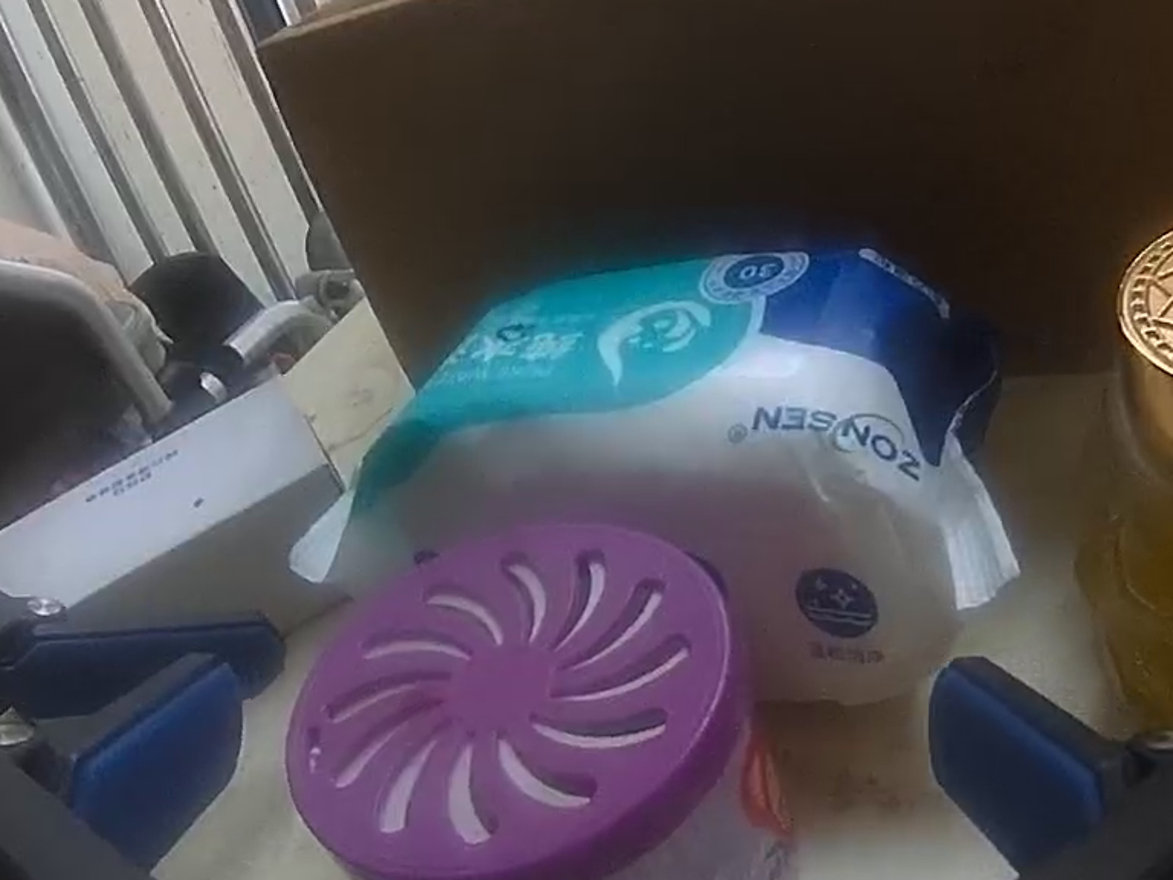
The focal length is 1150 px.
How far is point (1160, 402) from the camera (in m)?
0.155
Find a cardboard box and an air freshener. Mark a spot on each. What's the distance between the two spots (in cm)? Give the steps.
Cardboard box: at (1021, 142), depth ≈ 24.2 cm
Air freshener: at (539, 746), depth ≈ 15.0 cm
Offset in the image plane ≈ 15.1 cm
Depth offset = 24.2 - 15.0 = 9.2 cm
Straight-line distance = √(offset in the image plane² + depth offset²) = √(15.1² + 9.2²) = 17.7 cm
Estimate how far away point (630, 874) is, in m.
0.142
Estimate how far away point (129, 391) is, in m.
0.660
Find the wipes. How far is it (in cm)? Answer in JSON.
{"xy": [715, 448], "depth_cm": 18.5}
